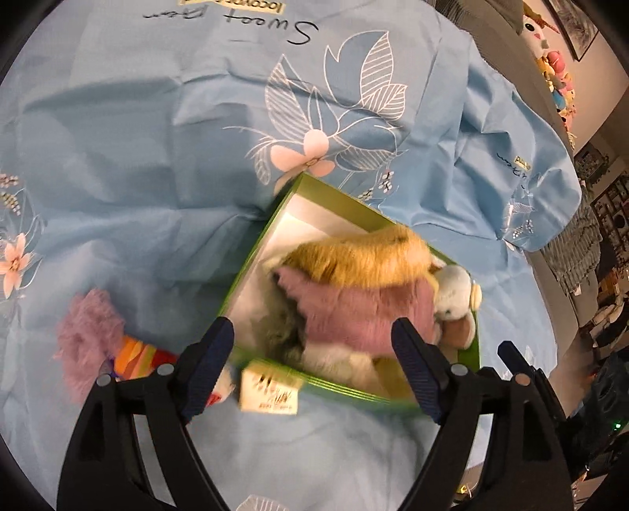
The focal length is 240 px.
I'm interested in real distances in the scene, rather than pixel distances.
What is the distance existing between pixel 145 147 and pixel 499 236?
0.741 metres

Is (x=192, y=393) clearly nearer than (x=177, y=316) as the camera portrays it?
Yes

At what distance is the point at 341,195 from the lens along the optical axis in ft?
0.869

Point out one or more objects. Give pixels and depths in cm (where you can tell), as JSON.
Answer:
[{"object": "white plush", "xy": [456, 291], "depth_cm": 22.6}, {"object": "pink plush", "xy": [366, 311], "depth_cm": 16.8}, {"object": "blue sheet", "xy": [157, 157], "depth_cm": 18.8}, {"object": "green box", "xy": [252, 260]}]

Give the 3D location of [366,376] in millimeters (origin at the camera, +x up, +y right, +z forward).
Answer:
(-107, 46, 195)

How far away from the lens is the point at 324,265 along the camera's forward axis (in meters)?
0.171

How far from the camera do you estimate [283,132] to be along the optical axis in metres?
0.200

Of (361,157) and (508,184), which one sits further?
(508,184)

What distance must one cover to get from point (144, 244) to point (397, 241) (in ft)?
0.904

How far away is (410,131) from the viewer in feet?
0.759

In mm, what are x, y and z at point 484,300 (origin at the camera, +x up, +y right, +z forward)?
(-84, 329, 378)

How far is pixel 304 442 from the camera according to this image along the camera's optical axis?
18.6 cm

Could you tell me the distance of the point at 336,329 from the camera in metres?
0.157

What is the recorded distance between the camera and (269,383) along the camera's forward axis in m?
0.191

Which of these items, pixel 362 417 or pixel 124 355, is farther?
pixel 362 417

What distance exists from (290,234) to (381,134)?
156 millimetres

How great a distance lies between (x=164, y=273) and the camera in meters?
0.229

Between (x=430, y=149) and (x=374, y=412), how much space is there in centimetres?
36.4
